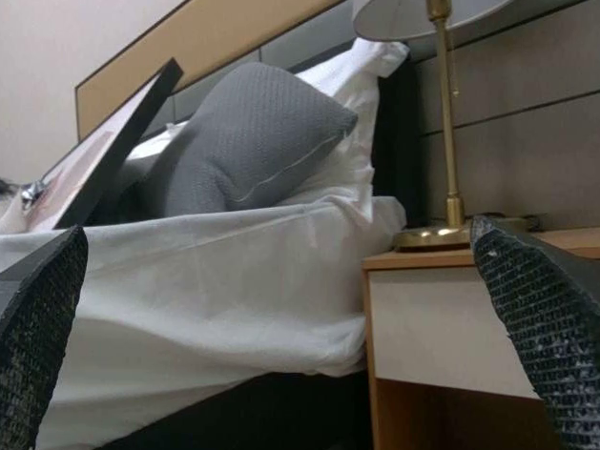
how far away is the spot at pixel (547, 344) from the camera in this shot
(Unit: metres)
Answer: approx. 0.100 m
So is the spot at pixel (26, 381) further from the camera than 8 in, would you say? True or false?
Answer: false
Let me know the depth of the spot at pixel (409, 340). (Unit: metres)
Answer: approx. 0.760 m
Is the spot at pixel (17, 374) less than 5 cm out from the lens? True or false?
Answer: false
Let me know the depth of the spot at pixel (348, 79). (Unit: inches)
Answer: approx. 40.2 in
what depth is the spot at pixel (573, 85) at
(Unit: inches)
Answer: approx. 38.6 in
